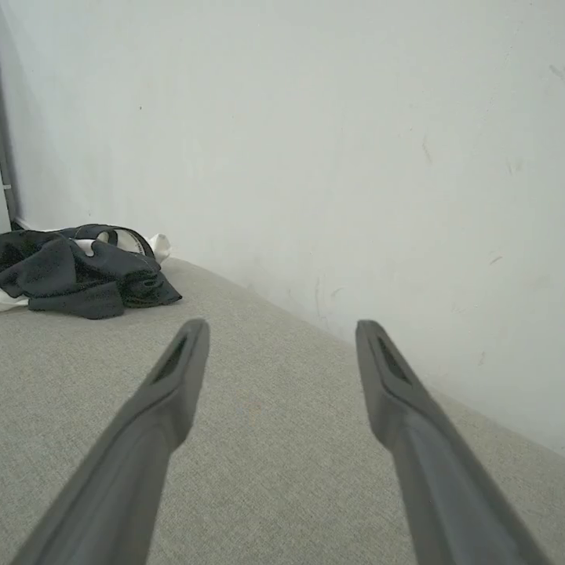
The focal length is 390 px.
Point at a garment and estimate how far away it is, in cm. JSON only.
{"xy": [37, 264], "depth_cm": 42.1}
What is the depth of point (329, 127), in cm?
54.8
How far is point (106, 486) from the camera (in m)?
0.064
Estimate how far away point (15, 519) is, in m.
0.229
